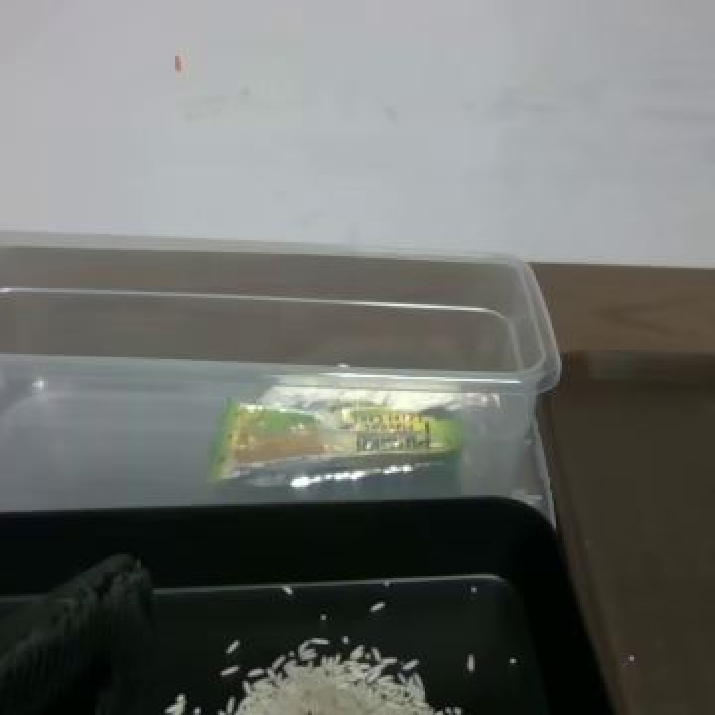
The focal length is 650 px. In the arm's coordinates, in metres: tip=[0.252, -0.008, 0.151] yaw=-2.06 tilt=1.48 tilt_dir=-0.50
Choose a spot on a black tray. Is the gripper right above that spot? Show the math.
Black tray: at (461, 555)
Going straight down, the gripper lands: below the picture
Error right in the picture ≈ 0.022 m
Error up in the picture ≈ 0.141 m
Picture right, in the arm's axes = (cos(yaw), sin(yaw)) = (cos(-2.06), sin(-2.06)) = (-0.470, -0.883)
Picture up, in the arm's axes = (-sin(yaw), cos(yaw)) = (0.883, -0.470)
Move = error right * picture right + error up * picture up = 0.022 * (-0.470, -0.883) + 0.141 * (0.883, -0.470) = (0.114, -0.086) m
Target = tip + move = (0.252, -0.008) + (0.114, -0.086) = (0.366, -0.094) m
Length of the move = sqrt(0.114^2 + (-0.086)^2) = 0.143 m
Lined up (within 0.02 m)? 0.143 >= 0.02, so no
